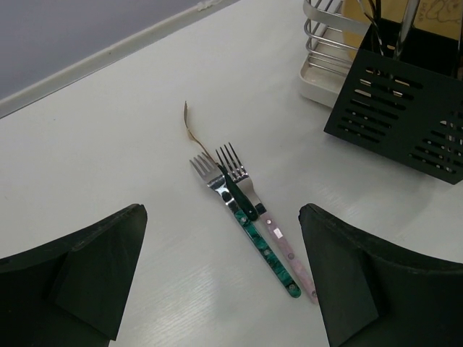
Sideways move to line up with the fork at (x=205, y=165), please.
1.2in to the left
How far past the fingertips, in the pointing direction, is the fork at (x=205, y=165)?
~6.4in
